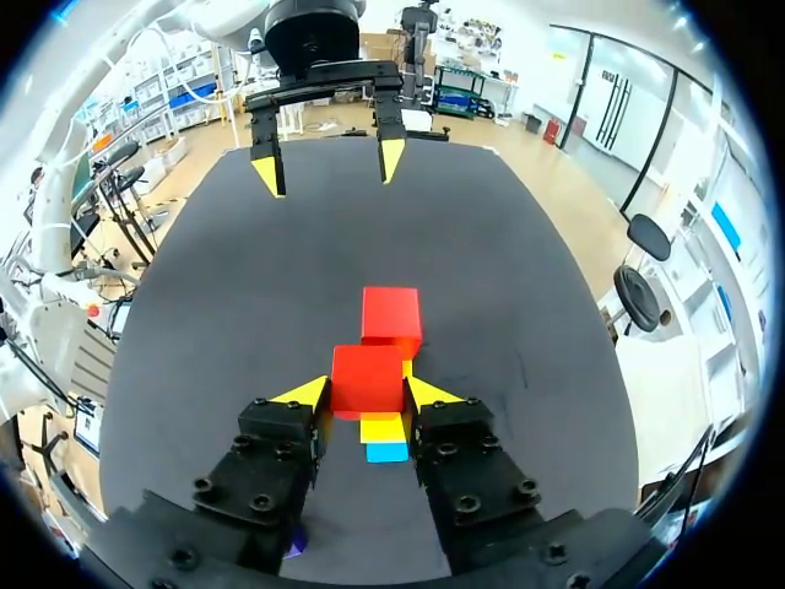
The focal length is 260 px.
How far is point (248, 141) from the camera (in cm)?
225.1
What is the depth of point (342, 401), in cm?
9.3
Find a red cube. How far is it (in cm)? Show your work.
Location: (390, 307)
Edges: (362, 322), (421, 324)
Size in the image = √((421 - 362)² + (324 - 322)²) = 59 px
Actual size ≈ 2.9 cm
Depth = focal length × actual size / size in the image = 260 × 2.9 / 59 = 12.8 cm
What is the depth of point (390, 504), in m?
0.154
